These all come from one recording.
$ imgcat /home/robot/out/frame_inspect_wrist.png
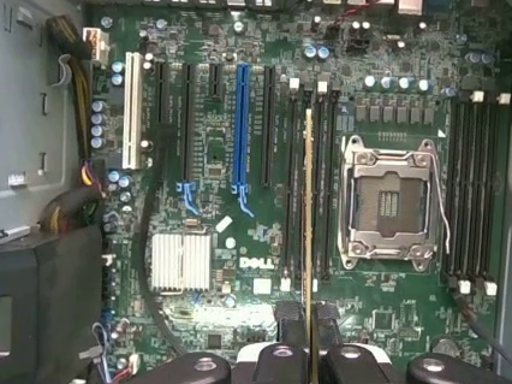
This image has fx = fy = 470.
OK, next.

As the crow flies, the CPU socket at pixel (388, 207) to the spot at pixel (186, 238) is 15.6 cm.
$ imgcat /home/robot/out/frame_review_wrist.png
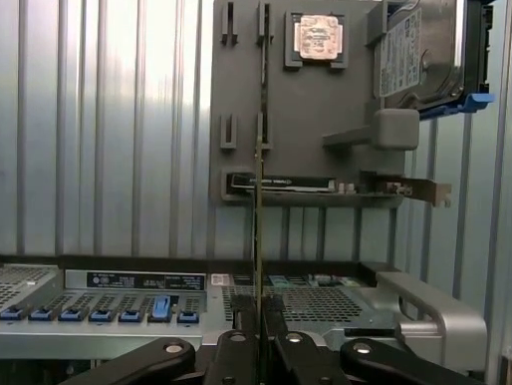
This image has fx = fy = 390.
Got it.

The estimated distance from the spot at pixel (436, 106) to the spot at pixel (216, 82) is 20.7 cm.
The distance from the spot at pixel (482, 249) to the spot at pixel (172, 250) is 34.6 cm.
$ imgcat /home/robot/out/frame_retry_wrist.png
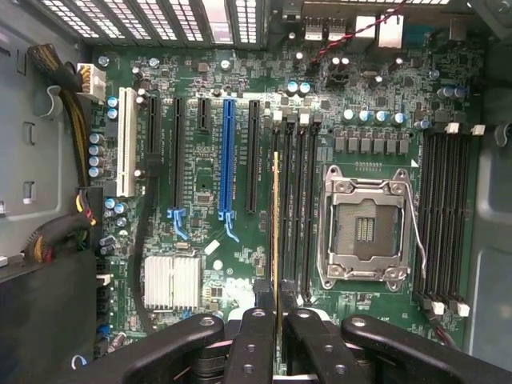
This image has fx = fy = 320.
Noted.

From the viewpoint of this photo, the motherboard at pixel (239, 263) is 26.4 cm away.
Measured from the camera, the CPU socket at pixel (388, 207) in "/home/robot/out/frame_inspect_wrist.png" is 36.0 cm away.
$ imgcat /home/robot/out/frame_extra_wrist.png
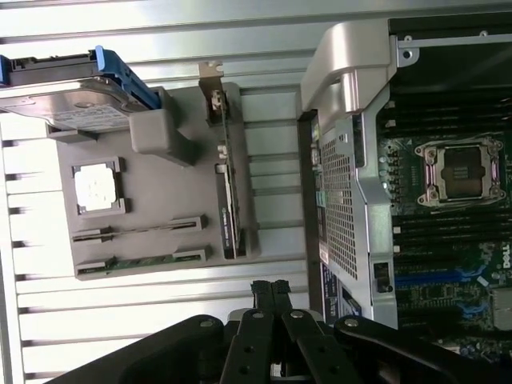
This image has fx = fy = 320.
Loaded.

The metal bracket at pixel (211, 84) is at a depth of 26.4 cm.
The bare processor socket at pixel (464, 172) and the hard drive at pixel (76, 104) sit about 39.4 cm from each other.
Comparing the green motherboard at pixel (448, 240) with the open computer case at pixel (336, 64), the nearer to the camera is the open computer case.
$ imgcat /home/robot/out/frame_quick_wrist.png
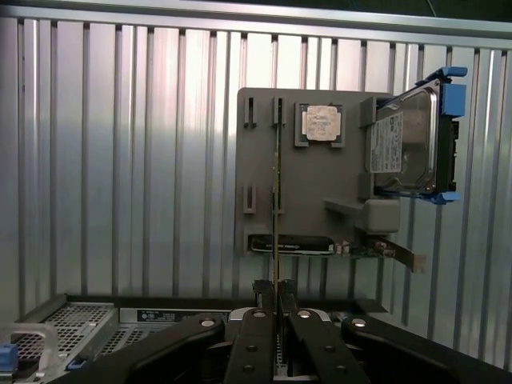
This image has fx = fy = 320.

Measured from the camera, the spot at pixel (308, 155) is 41.0 cm away.
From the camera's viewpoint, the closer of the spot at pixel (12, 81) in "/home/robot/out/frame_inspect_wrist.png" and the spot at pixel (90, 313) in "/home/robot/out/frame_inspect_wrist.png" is the spot at pixel (12, 81) in "/home/robot/out/frame_inspect_wrist.png".
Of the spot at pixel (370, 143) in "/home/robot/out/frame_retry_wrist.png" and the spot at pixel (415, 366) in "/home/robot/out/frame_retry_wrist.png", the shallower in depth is the spot at pixel (415, 366) in "/home/robot/out/frame_retry_wrist.png".
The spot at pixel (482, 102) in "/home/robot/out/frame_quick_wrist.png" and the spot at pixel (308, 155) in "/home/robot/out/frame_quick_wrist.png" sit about 26.2 cm from each other.
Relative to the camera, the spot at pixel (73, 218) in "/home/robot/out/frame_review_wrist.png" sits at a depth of 39.7 cm.
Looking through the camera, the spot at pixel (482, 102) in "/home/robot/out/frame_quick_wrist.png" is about 43.6 cm away.
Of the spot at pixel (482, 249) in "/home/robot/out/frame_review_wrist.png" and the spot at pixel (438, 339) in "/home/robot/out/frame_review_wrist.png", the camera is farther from the spot at pixel (482, 249) in "/home/robot/out/frame_review_wrist.png".
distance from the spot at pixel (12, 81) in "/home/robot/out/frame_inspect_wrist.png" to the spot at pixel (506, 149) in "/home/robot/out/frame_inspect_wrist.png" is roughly 34.3 cm
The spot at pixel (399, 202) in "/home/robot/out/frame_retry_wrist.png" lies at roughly 25.4 cm from the camera.
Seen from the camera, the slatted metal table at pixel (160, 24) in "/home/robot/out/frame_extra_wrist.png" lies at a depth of 36.6 cm.
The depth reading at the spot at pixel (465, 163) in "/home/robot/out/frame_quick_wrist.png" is 43.6 cm.
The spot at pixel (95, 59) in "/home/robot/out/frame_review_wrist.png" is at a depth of 39.3 cm.
